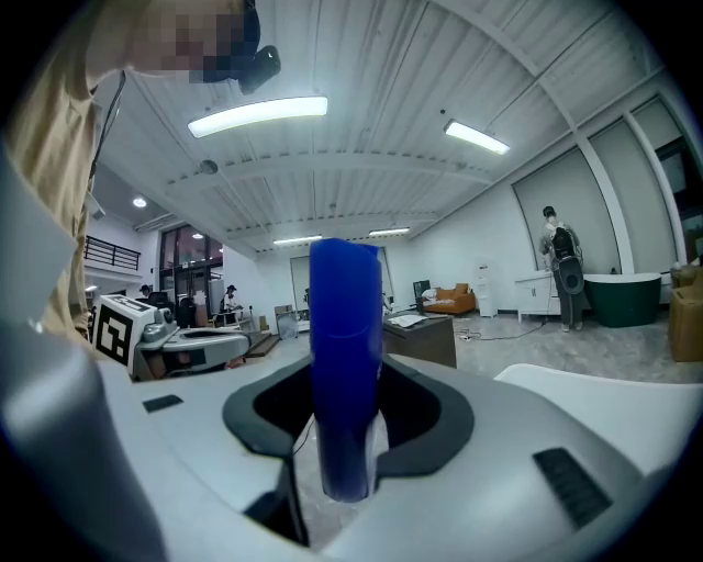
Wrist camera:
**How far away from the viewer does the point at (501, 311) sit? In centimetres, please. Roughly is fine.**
278 centimetres

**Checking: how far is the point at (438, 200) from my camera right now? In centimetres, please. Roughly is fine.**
343 centimetres

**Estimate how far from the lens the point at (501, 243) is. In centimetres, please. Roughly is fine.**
265 centimetres

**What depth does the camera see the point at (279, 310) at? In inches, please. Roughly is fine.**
197 inches

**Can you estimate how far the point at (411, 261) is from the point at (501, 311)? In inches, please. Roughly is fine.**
133 inches

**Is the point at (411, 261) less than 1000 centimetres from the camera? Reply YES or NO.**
YES

